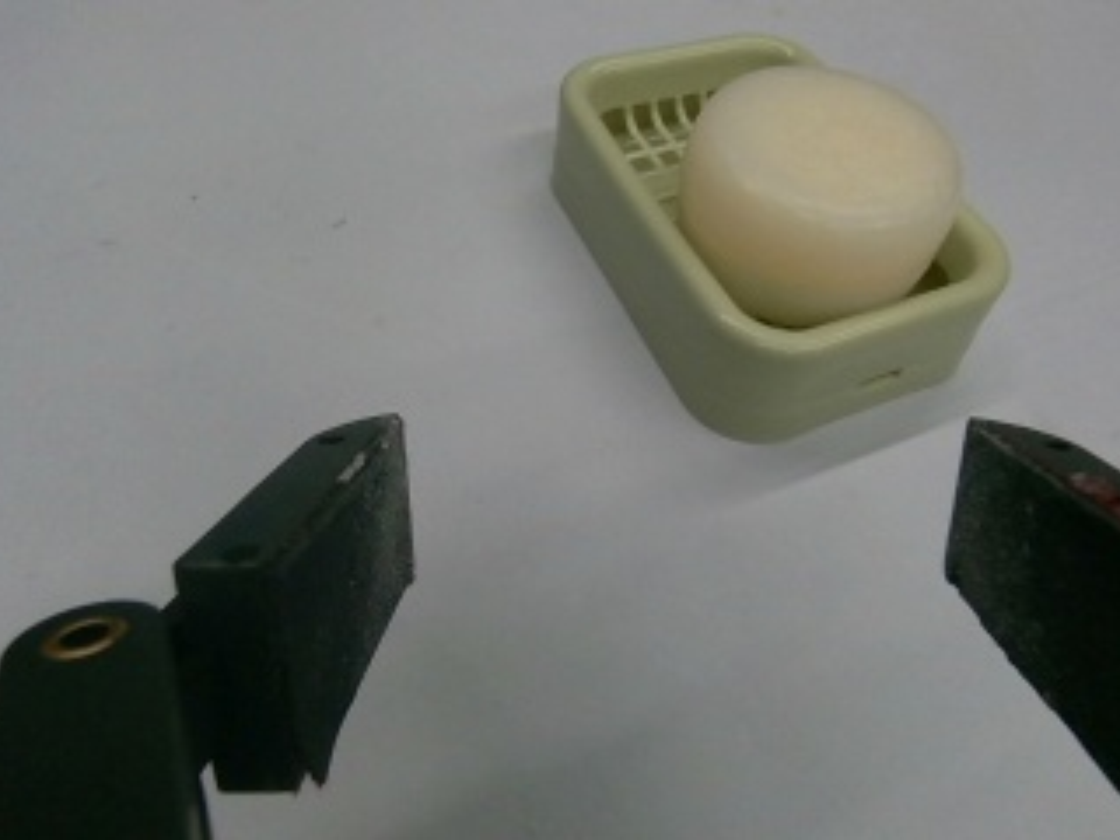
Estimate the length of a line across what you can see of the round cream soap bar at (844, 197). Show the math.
Real size ≈ 6.4 cm
Edges: (680, 197), (957, 197)
Size in the image = 957 − 680 = 277 px
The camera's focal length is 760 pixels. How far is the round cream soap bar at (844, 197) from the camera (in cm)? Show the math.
Distance = focal length × real size ÷ size in the image = 760 × 6.4 ÷ 277 = 17.6 cm
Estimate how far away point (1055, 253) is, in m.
0.24
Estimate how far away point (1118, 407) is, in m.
0.21
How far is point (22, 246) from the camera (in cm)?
20.4
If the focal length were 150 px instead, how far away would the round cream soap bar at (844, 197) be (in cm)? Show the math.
Distance = focal length × real size ÷ size in the image = 150 × 6.4 ÷ 277 = 3.5 cm
